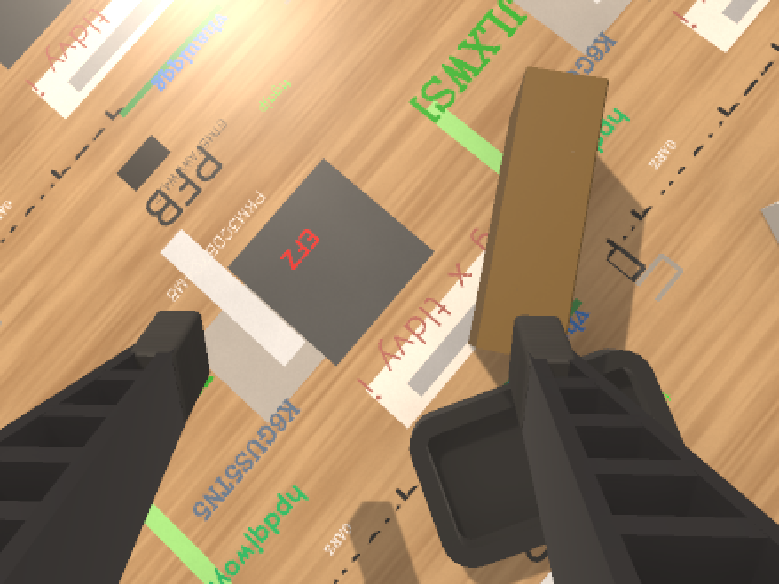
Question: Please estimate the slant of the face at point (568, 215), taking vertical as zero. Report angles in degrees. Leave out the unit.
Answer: 90

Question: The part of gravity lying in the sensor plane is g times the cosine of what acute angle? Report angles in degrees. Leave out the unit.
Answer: 84

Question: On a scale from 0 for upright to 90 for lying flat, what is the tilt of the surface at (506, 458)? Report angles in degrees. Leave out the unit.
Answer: 90

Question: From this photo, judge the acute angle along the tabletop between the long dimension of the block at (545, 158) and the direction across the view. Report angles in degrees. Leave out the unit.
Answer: 79

